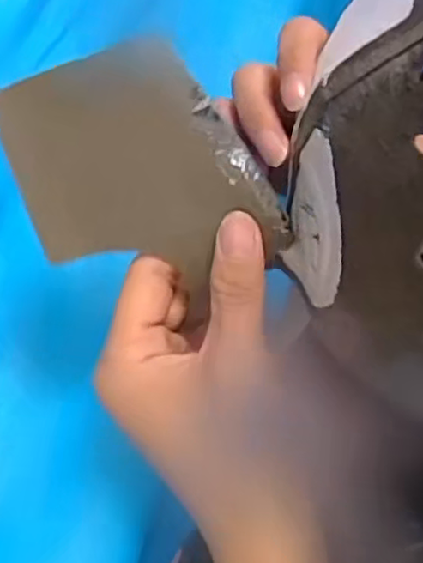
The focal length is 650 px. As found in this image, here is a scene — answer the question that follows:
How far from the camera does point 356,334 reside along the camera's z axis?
0.723 ft

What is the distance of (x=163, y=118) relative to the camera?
25.9 cm

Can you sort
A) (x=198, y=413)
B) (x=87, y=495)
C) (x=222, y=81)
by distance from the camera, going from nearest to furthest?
(x=198, y=413) → (x=87, y=495) → (x=222, y=81)

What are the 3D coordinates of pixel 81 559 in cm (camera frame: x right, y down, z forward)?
(-5.6, 12.1, 30.2)

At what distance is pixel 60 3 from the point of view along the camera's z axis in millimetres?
489

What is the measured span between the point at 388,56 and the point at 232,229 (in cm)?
8.5

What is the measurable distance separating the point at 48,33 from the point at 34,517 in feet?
1.104

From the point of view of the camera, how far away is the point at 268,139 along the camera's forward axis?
25.6 cm

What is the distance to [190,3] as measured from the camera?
486mm

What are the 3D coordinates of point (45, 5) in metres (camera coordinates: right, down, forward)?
(-0.124, -0.209, 0.494)

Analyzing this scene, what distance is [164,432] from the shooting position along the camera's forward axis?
0.249 m

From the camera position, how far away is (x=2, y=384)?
1.127 ft

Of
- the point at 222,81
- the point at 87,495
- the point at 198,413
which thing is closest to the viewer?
the point at 198,413

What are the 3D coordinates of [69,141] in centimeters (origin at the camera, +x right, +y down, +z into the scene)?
(-5.5, -5.5, 25.9)

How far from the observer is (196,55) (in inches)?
17.95

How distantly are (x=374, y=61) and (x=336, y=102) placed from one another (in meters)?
0.019

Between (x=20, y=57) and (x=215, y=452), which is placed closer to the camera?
(x=215, y=452)

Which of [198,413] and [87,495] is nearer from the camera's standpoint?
[198,413]

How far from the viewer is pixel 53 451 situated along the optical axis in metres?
0.326

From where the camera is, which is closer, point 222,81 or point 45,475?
point 45,475

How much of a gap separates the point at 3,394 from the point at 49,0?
1.017 feet

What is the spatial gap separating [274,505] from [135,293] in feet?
0.314

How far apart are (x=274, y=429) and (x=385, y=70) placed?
0.134 meters
